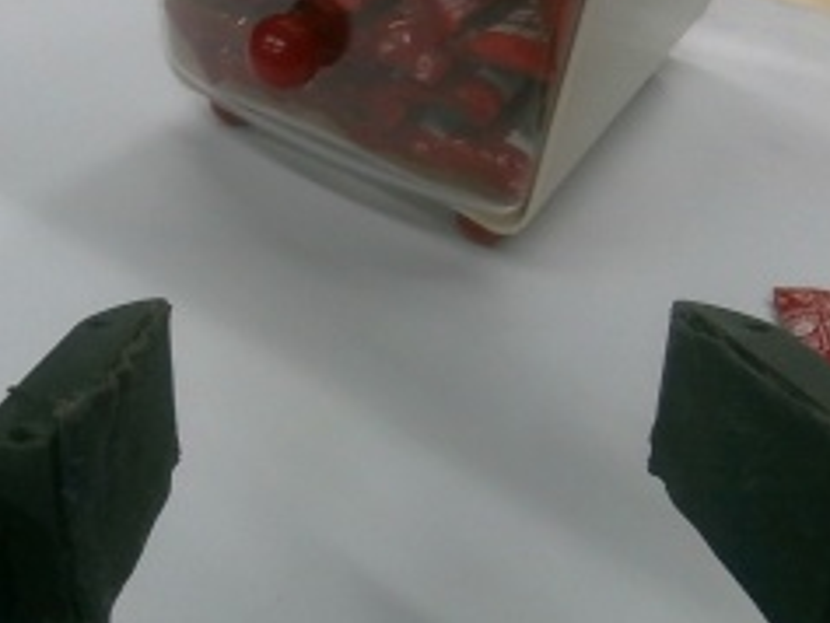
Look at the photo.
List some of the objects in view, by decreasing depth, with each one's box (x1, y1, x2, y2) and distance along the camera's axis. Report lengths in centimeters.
1. red snack packet: [361, 77, 445, 130], 19.1 cm
2. red snack packet: [392, 112, 532, 200], 18.9 cm
3. red snack packet: [350, 10, 455, 84], 18.0 cm
4. red snack packet: [448, 66, 532, 130], 17.5 cm

